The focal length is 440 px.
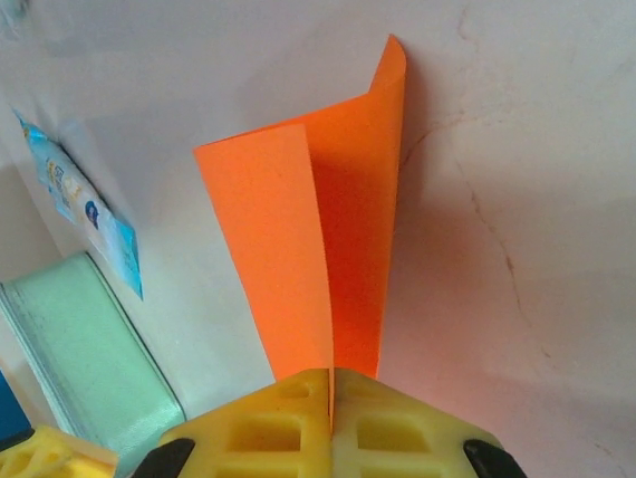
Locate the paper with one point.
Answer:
(317, 246)

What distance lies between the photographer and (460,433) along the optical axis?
0.215ft

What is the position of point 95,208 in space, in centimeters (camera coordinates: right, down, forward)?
(-16.6, -2.3, 32.7)

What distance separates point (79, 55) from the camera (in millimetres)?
248

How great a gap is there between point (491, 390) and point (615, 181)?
0.066 m

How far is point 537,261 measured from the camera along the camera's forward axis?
0.305 feet

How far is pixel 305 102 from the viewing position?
0.126 m

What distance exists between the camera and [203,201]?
20.4 cm

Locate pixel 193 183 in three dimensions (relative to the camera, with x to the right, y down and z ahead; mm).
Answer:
(-58, -26, 204)

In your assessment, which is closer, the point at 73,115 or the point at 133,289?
the point at 73,115

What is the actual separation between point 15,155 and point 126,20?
0.516 meters

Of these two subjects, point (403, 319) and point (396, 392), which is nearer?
point (396, 392)

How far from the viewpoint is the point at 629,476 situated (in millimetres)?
97

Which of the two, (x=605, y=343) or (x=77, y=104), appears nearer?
(x=605, y=343)

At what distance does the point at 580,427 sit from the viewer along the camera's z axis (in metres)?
0.102

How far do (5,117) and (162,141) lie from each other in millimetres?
438

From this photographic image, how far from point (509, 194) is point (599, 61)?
0.097ft

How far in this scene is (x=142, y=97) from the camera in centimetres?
20.7
